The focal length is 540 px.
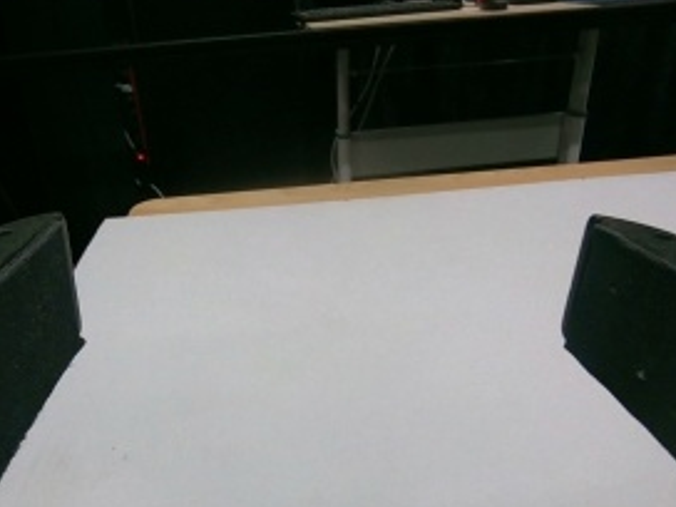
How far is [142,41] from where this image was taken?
186.4 centimetres

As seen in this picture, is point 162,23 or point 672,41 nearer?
point 162,23

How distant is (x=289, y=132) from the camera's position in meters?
2.083

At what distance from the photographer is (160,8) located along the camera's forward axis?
1.828 meters

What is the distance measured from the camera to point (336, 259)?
0.365 m

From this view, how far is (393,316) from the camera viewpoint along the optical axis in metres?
0.300

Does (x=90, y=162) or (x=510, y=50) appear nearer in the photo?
(x=90, y=162)

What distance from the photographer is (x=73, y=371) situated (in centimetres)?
25.9

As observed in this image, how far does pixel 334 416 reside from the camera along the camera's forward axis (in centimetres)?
23.1

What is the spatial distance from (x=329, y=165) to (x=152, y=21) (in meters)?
0.829

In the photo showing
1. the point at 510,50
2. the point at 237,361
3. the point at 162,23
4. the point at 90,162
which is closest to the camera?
the point at 237,361

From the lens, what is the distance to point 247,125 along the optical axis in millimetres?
2059

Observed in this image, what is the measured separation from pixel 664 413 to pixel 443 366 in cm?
17.8

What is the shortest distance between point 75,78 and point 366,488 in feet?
4.508

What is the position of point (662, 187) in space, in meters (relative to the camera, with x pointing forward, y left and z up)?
(0.473, -0.265, 0.054)

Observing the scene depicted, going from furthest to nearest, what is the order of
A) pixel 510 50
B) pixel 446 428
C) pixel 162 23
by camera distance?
1. pixel 510 50
2. pixel 162 23
3. pixel 446 428

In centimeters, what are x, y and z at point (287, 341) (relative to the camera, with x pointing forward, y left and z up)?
(28.1, 2.7, -4.6)

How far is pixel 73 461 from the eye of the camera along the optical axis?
8.15 inches

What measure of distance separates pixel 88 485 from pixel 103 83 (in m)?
1.419

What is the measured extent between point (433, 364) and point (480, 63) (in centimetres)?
201.9

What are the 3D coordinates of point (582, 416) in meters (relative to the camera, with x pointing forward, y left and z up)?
(0.230, -0.099, -0.067)

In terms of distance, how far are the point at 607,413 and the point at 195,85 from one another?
1.990 m

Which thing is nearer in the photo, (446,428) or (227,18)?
(446,428)
